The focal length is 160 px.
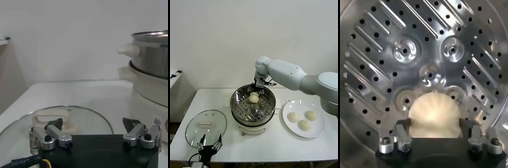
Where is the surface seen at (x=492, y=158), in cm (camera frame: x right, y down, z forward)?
(5.8, 6.3, 13.6)

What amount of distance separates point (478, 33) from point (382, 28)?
5.72 inches

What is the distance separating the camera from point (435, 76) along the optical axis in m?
0.25

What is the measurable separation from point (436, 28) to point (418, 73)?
0.07 metres

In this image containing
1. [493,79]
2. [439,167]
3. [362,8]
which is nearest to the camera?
[439,167]

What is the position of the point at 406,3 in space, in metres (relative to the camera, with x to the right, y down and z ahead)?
(-0.024, -0.113, 0.228)

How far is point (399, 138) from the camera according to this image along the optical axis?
0.496ft

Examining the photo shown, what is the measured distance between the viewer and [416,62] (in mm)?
241

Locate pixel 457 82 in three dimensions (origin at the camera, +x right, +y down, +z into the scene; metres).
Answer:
(0.053, -0.002, 0.257)

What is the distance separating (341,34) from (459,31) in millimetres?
165

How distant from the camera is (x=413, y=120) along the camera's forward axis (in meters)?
0.23

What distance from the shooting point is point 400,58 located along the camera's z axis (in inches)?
9.31

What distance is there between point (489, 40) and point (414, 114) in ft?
0.54

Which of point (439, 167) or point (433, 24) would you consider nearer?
point (439, 167)

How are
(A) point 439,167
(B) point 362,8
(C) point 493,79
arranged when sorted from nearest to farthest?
1. (A) point 439,167
2. (B) point 362,8
3. (C) point 493,79

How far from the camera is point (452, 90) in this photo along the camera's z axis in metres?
0.26

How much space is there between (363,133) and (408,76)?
100 millimetres

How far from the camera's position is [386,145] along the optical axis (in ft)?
0.46

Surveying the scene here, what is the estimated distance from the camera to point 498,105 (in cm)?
27.0

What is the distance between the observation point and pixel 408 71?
0.24m

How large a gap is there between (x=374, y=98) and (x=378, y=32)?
0.306ft

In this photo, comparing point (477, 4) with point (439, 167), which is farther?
point (477, 4)

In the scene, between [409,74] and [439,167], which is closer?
[439,167]
